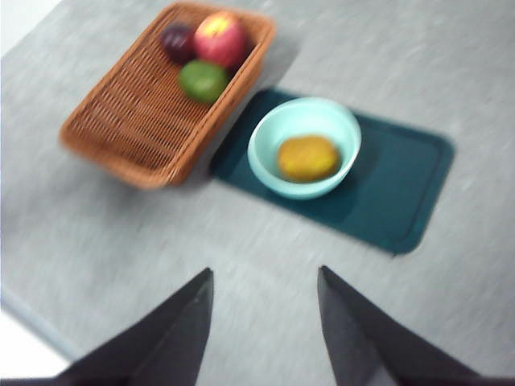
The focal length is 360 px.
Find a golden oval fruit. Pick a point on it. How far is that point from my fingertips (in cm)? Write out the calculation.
Where the fingertips would meet: pixel (266, 278), depth ~ 12.3 cm
Golden oval fruit: pixel (307, 158), depth ~ 39.9 cm
Forward = object depth - fingertip depth = 39.9 - 12.3 = 27.6 cm
Right of the fingertips ~ 4.7 cm
Down from the fingertips ~ -6.7 cm
Distance = sqrt(forward**2 + right**2 + down**2) = sqrt(27.6**2 + 4.7**2 + (-6.7)**2) = 28.8 cm
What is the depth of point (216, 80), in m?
0.477
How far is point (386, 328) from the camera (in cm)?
8.2
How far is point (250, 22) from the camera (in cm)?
50.6
